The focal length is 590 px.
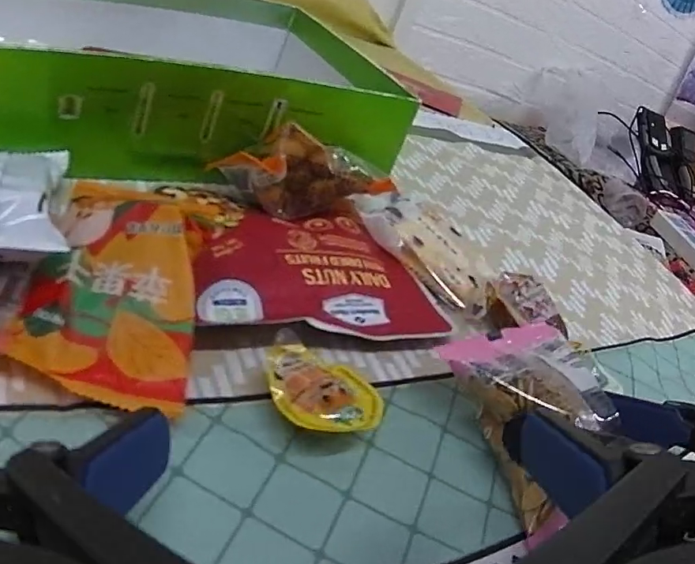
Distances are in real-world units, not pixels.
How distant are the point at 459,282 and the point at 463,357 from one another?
83 millimetres

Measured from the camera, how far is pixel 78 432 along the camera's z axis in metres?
0.169

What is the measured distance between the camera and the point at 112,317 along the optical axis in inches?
7.70

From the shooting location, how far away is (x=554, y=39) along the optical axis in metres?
1.021

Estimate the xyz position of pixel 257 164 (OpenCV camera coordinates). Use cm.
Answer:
(-4.3, -5.6, 27.6)

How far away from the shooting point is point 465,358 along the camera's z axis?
0.221m

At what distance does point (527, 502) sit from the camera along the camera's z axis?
0.206 metres

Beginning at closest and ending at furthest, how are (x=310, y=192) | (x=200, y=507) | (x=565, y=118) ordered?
(x=200, y=507) → (x=310, y=192) → (x=565, y=118)

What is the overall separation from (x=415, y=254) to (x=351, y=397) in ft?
0.371

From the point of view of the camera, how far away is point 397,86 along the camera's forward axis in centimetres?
36.3

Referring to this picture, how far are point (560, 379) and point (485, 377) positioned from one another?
0.104ft

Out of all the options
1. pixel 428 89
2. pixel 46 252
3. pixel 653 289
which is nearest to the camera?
pixel 46 252

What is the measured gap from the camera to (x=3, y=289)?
182 mm

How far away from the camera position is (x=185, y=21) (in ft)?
1.435

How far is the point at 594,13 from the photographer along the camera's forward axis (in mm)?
1012

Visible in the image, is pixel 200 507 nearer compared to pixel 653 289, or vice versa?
pixel 200 507

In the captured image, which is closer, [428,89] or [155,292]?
[155,292]

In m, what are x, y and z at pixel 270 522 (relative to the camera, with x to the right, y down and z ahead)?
(-0.024, 0.075, 0.171)

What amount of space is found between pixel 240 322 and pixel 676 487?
0.591 ft

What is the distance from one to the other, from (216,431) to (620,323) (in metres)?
0.281

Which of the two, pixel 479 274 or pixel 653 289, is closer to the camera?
pixel 479 274

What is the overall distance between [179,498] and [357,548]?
0.058m

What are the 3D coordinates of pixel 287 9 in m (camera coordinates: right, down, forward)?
(-0.053, -0.238, 0.472)
